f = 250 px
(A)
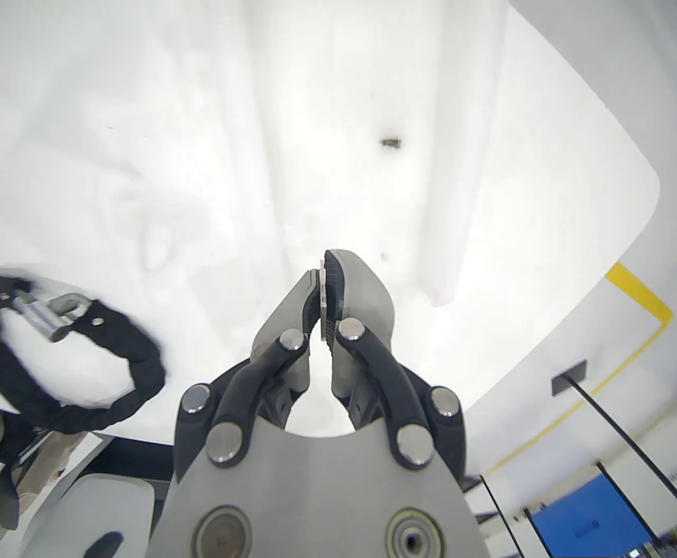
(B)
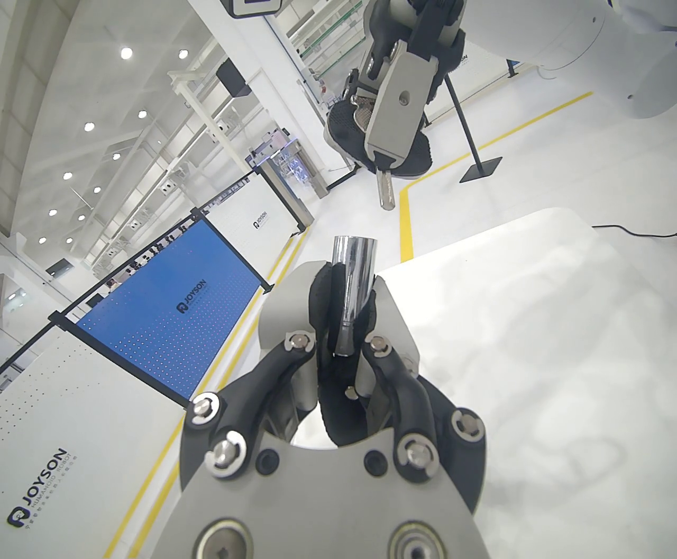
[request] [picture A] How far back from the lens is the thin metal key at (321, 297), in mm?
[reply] I'd estimate 109mm.
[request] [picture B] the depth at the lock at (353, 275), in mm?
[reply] The camera is 101mm from the lock at (353, 275).
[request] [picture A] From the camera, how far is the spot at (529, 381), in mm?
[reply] Depth: 1625mm.
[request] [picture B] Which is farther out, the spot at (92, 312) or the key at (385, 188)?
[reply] My answer is the spot at (92, 312).
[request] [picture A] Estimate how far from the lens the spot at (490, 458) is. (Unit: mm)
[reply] The depth is 2210mm.
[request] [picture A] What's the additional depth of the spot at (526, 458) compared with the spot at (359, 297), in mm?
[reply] I'd say 2278mm.
